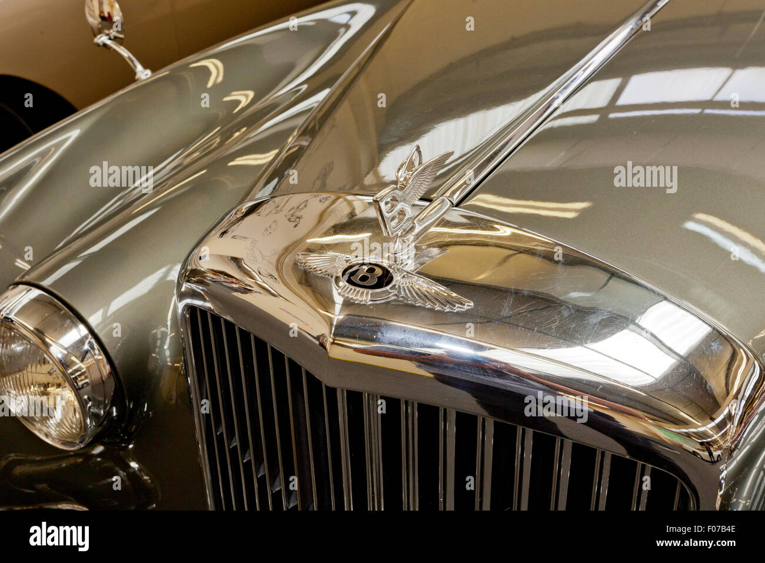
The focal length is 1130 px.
closer to camera (the spot at (448, 363) vs the spot at (225, 381)):
The spot at (448, 363)
depth excess of the chrome mirror arm @ (125, 54) over the spot at (759, 169):
0.5m
the spot at (46, 167) distance from lens:
1.5m
point-to-point distance the chrome mirror arm @ (125, 54)–the spot at (225, 381):
0.7m
Euclidean distance the spot at (759, 169) to the spot at (448, 363):
0.4m
